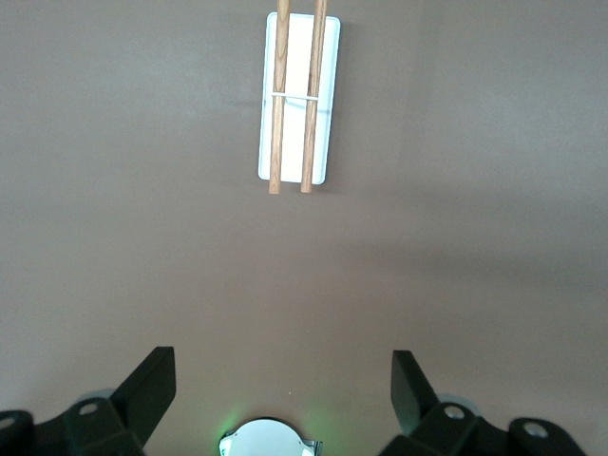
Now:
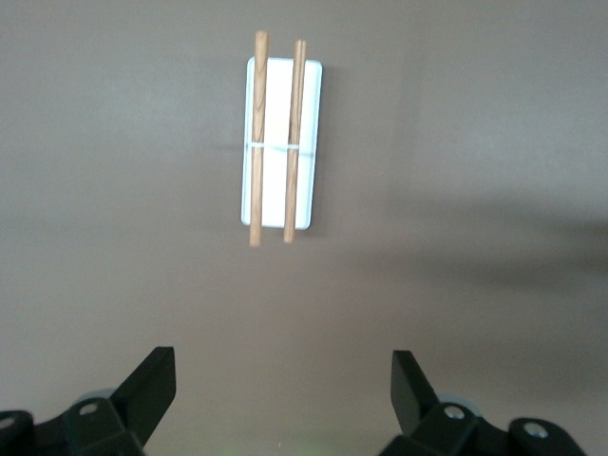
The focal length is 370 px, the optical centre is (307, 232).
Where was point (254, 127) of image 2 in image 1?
[275, 77]
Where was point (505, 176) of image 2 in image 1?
[517, 136]
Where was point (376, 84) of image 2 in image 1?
[393, 41]
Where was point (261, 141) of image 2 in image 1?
[282, 90]
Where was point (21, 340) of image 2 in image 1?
[47, 289]
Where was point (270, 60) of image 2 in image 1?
[291, 13]
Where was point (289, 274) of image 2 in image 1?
[303, 229]
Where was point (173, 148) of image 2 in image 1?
[193, 103]
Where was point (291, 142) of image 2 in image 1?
[310, 94]
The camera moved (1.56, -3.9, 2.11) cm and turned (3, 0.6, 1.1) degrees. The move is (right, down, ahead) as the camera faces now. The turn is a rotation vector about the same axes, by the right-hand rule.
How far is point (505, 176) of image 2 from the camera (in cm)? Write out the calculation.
Same point in image 1: (517, 136)
Lens distortion: small
Corrected for the turn = (517, 136) rotated by (-3, -0.6, -1.1) degrees = (508, 153)
Disparity in y = 153 - 176 = -23 px
Pixels from centre = 153 - 232 = -79 px
Depth = (focal length × move down - pixels from centre × move ahead) / disparity = (370 × (-3.9) - (-79) × 2.11) / (-23) = (-1443 - (-166.69)) / (-23) = -1276.31 / (-23) = 55.5 cm
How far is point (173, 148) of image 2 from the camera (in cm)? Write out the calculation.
Same point in image 1: (193, 103)
Lens distortion: small
Corrected for the turn = (193, 103) rotated by (-3, -0.6, -1.1) degrees = (188, 126)
Disparity in y = 126 - 148 = -22 px
Pixels from centre = 126 - 232 = -106 px
Depth = (focal length × move down - pixels from centre × move ahead) / disparity = (370 × (-3.9) - (-106) × 2.11) / (-22) = (-1443 - (-223.66)) / (-22) = -1219.34 / (-22) = 55.4 cm
